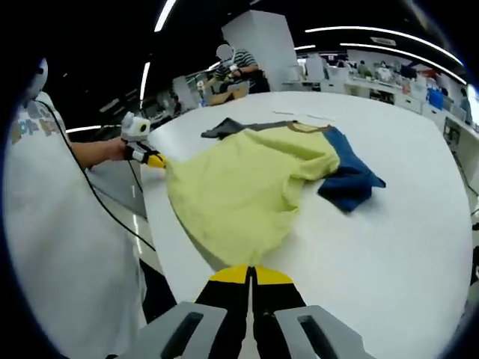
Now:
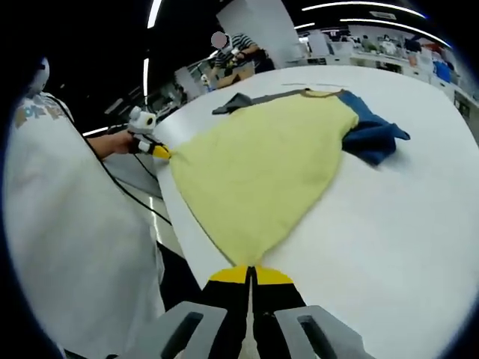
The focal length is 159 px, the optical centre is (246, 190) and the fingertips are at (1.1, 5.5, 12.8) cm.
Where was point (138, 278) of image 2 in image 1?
[123, 294]
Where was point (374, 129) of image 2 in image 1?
[352, 176]
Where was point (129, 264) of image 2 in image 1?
[115, 280]
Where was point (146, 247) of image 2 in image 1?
[130, 265]
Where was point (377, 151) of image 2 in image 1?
[351, 199]
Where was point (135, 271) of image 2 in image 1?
[121, 288]
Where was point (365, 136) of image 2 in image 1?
[342, 185]
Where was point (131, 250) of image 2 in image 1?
[117, 267]
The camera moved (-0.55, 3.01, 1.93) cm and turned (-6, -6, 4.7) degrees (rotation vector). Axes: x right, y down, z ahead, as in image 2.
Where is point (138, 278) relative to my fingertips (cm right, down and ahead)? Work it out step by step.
In image 1: (123, 294)
Lens distortion: too large to triangulate
Depth by eye ~ 16.2 cm
Right of the camera ~ -15.5 cm
Down from the camera ~ 12.7 cm
From the fingertips = (right, down, depth) - fingertips = (-15.5, 12.7, 16.2) - (1.1, 5.5, 12.8) = (-16.6, 7.2, 3.4) cm
Is that point where the fingertips would close? no
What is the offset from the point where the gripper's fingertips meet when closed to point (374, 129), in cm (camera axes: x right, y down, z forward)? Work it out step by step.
In image 1: (352, 176)
Lens distortion: too large to triangulate
Depth by eye ~ 13.6 cm
Right of the camera ~ 15.7 cm
Down from the camera ~ -7.6 cm
From the fingertips = (right, down, depth) - fingertips = (15.7, -7.6, 13.6) - (1.1, 5.5, 12.8) = (14.6, -13.1, 0.8) cm
Is that point where the fingertips would close? no
